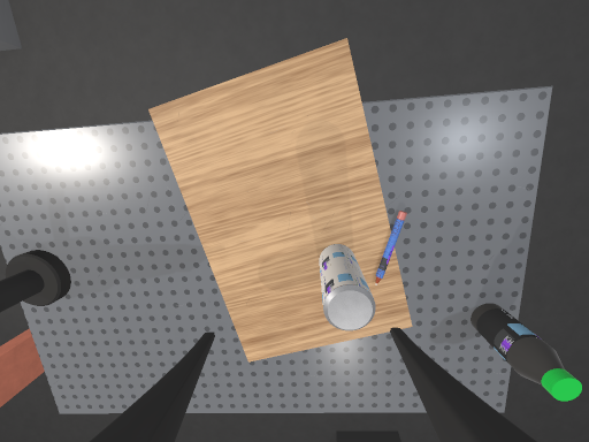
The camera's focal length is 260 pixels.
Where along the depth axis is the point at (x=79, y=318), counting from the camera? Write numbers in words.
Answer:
four hundred forty-eight millimetres
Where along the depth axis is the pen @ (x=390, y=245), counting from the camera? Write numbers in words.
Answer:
three hundred seventy-five millimetres
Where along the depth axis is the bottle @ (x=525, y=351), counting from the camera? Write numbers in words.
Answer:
three hundred thirteen millimetres
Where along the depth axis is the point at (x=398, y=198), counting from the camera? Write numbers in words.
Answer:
three hundred sixty-nine millimetres
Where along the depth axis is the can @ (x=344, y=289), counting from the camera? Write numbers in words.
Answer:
two hundred sixty-two millimetres
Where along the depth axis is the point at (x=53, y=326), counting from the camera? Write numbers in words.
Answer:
four hundred fifty-five millimetres
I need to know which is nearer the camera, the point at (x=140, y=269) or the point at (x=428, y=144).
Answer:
the point at (x=428, y=144)
